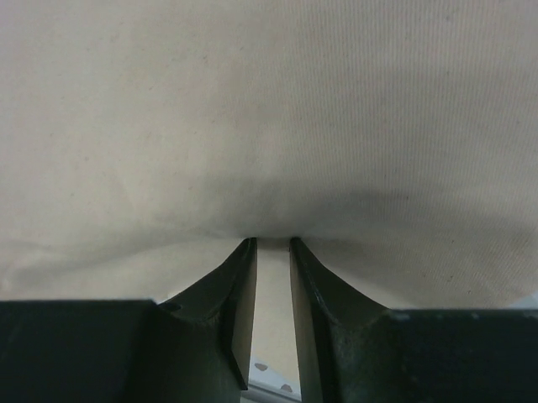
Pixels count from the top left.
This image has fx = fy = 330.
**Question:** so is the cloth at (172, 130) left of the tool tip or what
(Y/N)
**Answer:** Y

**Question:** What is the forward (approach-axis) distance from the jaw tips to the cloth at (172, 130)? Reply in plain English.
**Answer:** Only counting the approach direction, the cloth at (172, 130) is forward of the fingertip plane by 0.043m.

